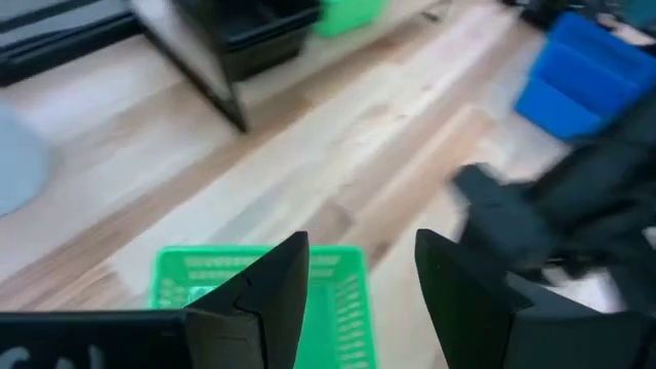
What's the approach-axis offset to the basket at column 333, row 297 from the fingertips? Something like 149mm.
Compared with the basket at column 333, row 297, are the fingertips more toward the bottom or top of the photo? The fingertips are closer to the top edge than the basket at column 333, row 297.
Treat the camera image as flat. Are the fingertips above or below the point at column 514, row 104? The fingertips appear below the point at column 514, row 104 in the camera image.
